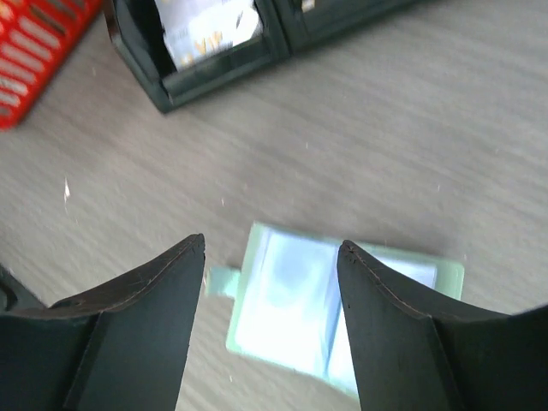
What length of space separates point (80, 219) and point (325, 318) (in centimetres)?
24.5

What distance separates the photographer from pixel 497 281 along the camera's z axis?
23.0cm

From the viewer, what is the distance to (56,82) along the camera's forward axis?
351mm

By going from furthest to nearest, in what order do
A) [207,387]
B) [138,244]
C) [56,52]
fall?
1. [56,52]
2. [138,244]
3. [207,387]

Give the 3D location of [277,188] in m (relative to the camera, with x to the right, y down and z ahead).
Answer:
(0.002, -0.013, 0.277)

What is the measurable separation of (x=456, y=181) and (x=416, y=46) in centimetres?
11.4

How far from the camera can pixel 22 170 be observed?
0.345 m

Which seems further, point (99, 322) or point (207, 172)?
point (207, 172)

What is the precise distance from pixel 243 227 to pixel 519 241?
202mm

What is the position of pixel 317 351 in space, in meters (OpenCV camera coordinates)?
(0.031, 0.108, 0.246)

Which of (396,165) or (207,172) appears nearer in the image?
(396,165)

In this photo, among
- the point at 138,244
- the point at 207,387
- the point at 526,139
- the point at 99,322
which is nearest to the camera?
the point at 99,322

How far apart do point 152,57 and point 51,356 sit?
0.273m

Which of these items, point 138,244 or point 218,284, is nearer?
point 218,284

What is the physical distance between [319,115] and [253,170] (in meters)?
0.072

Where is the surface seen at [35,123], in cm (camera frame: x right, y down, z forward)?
(-25.3, -8.6, 35.0)

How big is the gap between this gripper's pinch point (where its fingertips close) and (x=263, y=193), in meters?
0.133

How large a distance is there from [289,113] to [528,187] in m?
0.186

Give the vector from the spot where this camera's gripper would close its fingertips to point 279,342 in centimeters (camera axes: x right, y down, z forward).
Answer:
(0.6, 8.6, 10.3)

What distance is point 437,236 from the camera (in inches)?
9.58

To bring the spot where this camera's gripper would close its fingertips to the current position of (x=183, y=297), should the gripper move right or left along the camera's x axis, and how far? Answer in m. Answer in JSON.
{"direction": "left", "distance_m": 0.029}

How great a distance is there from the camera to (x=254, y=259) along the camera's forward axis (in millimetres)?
266

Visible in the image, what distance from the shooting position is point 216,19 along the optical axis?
291 millimetres

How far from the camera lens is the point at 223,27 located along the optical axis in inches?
11.44

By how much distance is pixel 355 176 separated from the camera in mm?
264

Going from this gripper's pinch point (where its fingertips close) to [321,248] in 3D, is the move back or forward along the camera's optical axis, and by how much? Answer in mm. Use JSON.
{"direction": "forward", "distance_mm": 108}

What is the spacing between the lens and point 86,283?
30.7 centimetres
